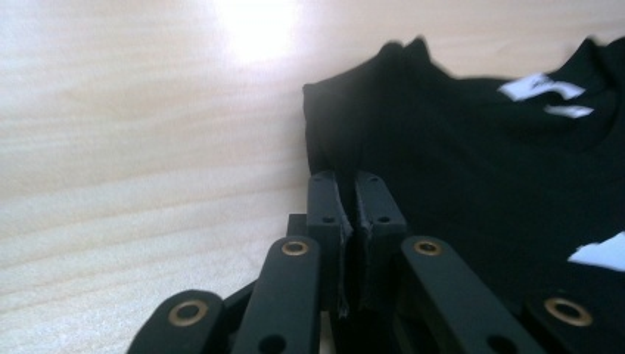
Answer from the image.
Question: Can you tell how far the bare worktop seen at 133,148 is from the camera?
Answer: That's 120 mm.

Question: How far away from the viewer does the spot at pixel 444,334 sit?
Answer: That's 51 mm.

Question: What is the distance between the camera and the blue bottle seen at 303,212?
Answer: There isn't a blue bottle in this view.

